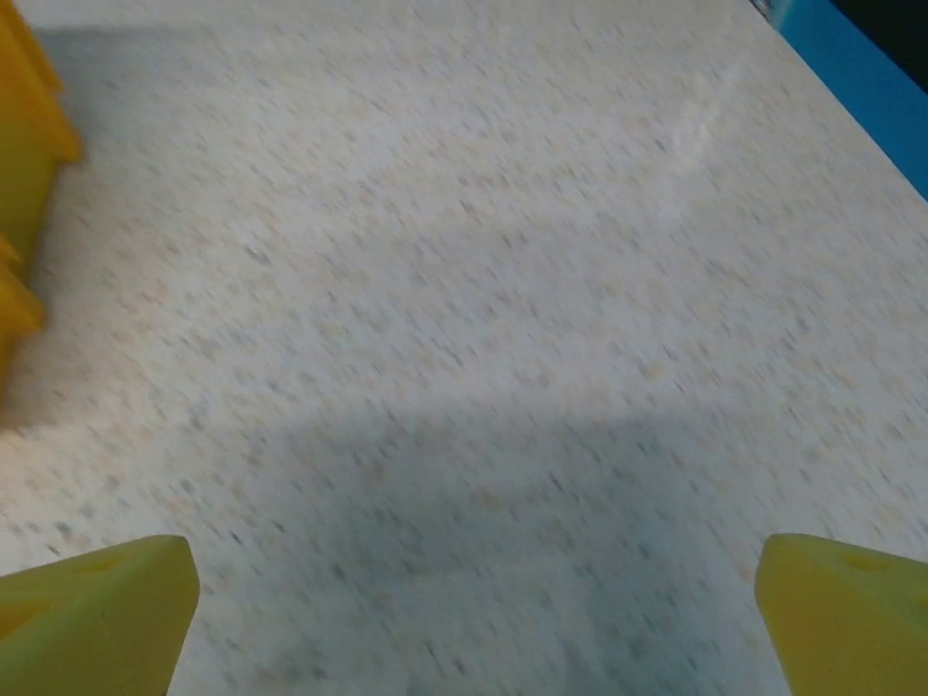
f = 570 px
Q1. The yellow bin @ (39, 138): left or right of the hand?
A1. left

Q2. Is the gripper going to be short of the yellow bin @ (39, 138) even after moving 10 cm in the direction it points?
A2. yep

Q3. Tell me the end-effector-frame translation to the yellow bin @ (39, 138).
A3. left 16.6 cm, up 5.1 cm and forward 16.2 cm

